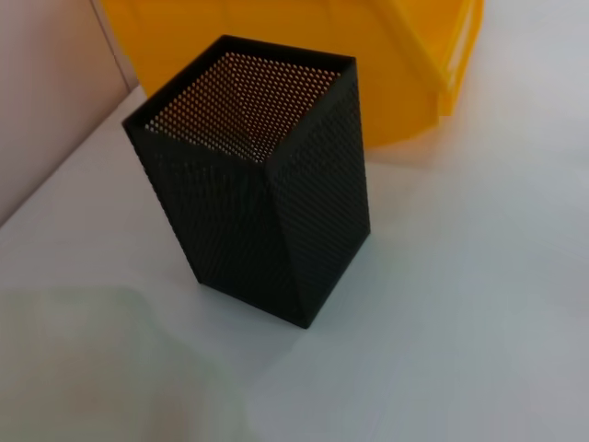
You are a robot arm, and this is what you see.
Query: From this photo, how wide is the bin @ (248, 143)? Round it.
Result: 10 centimeters
